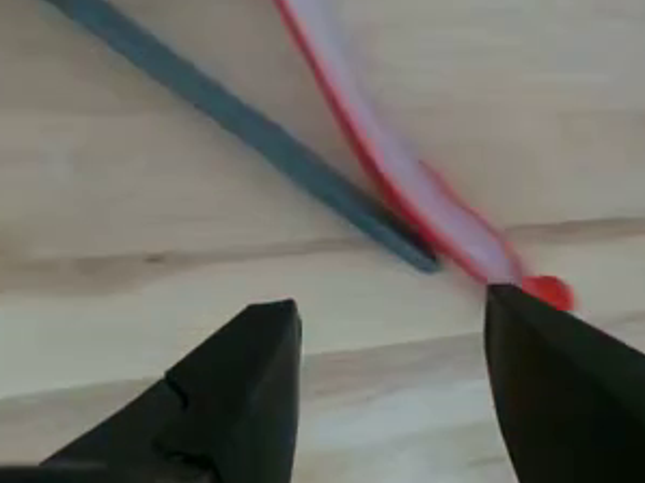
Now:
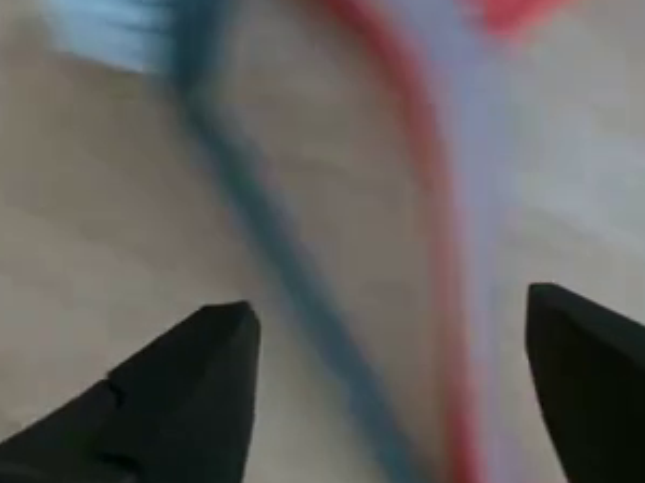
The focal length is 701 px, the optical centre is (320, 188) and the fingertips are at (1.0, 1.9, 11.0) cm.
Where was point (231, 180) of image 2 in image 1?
[117, 30]
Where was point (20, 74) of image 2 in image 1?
out of view
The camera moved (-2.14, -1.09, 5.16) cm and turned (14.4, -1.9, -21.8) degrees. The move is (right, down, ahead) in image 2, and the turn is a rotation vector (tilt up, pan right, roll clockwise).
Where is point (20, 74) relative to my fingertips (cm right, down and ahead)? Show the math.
Same point in image 1: out of view, so can't triangulate
Estimated depth ≈ 14.5 cm
Right of the camera = (x - centre x) · depth / focal length = (20 - 320) · 14.5 / 701 = -6.2 cm
Down from the camera = (y - centre y) · depth / focal length = (74 - 188) · 14.5 / 701 = -2.4 cm
From the fingertips = (right, down, depth) - fingertips = (-6.2, -2.4, 14.5) - (1.0, 1.9, 11.0) = (-7.2, -4.3, 3.5) cm
Between the fingers? no
